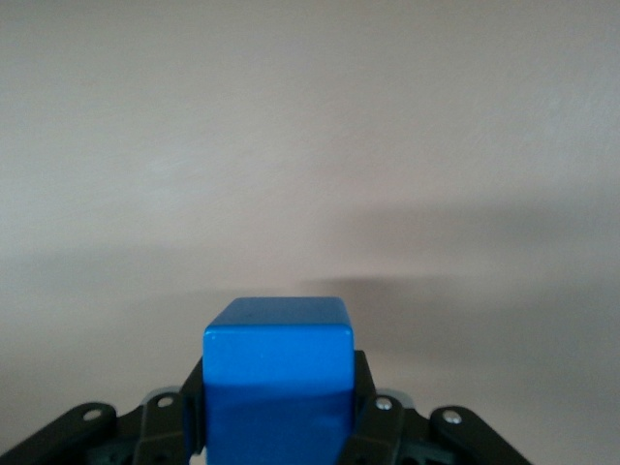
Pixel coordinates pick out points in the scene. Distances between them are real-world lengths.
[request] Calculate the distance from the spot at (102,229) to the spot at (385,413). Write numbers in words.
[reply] twenty-three centimetres
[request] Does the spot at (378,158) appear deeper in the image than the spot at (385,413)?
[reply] yes
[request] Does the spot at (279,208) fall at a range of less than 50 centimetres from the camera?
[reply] yes
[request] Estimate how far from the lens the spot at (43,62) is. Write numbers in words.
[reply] twenty-five centimetres
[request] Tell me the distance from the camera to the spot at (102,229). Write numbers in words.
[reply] twenty-six centimetres
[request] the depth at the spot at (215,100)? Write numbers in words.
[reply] twenty-four centimetres
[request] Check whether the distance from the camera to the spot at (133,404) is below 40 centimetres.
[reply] yes
